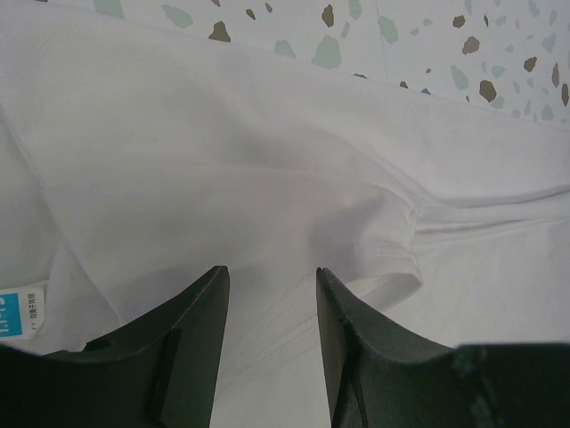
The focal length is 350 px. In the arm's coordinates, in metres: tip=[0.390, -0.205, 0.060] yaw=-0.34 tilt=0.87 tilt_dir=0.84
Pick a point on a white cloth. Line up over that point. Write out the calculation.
White cloth: pixel (184, 155)
Going straight down, the gripper lands at: (237, 256)
Gap right in the image ≈ -0.028 m
Gap up in the image ≈ 0.054 m
Image right, in the arm's axes = (cos(yaw), sin(yaw)) = (cos(-0.34), sin(-0.34)) = (0.943, -0.333)
Image up, in the arm's axes = (-sin(yaw), cos(yaw)) = (0.333, 0.943)
Move = gap right × image right + gap up × image up = -0.028 × (0.943, -0.333) + 0.054 × (0.333, 0.943) = (-0.008, 0.060) m
Target = tip + move = (0.390, -0.205) + (-0.008, 0.060) = (0.382, -0.145) m
Distance to move = √((-0.008)² + 0.060²) = 0.061 m
Lined up already (within 0.02 m)? 0.061 ≥ 0.02, so no
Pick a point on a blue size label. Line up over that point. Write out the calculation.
Blue size label: pixel (11, 320)
Going straight down, the gripper lands at: (237, 256)
Gap right in the image ≈ -0.102 m
Gap up in the image ≈ -0.021 m
Image right, in the arm's axes = (cos(yaw), sin(yaw)) = (cos(-0.34), sin(-0.34)) = (0.943, -0.333)
Image up, in the arm's axes = (-sin(yaw), cos(yaw)) = (0.333, 0.943)
Move = gap right × image right + gap up × image up = -0.102 × (0.943, -0.333) + (-0.021) × (0.333, 0.943) = (-0.103, 0.014) m
Target = tip + move = (0.390, -0.205) + (-0.103, 0.014) = (0.287, -0.191) m
Distance to move = √((-0.103)² + 0.014²) = 0.104 m
Lined up already (within 0.02 m)? 0.104 ≥ 0.02, so no
